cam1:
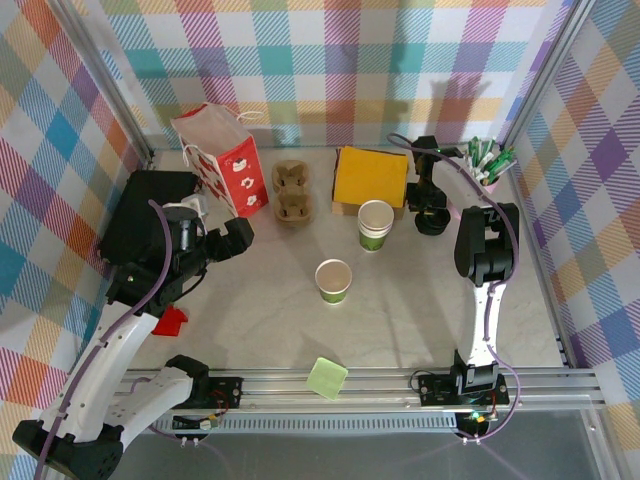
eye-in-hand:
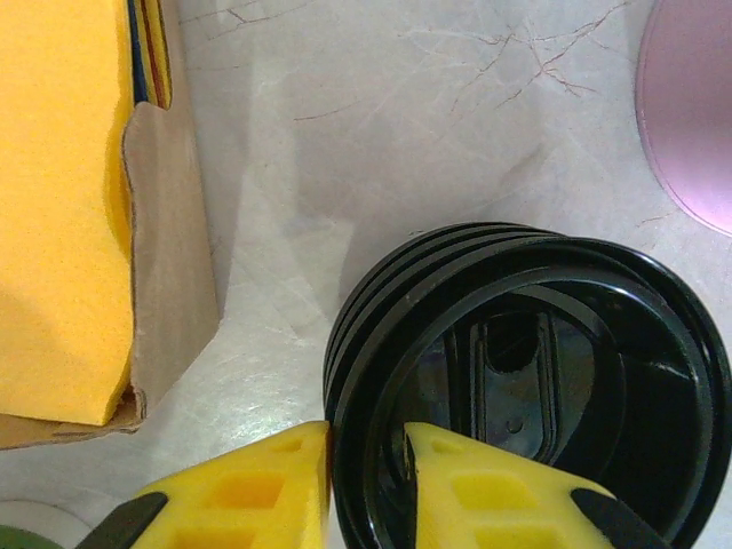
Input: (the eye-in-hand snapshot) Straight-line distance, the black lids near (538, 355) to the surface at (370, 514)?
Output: ~2 inches
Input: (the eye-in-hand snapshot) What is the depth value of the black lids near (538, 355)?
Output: Looks like 5 inches.
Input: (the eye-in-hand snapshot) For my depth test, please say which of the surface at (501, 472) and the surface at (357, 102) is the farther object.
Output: Looks like the surface at (357, 102).
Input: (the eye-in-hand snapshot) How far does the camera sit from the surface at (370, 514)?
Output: Estimated at 4 inches.
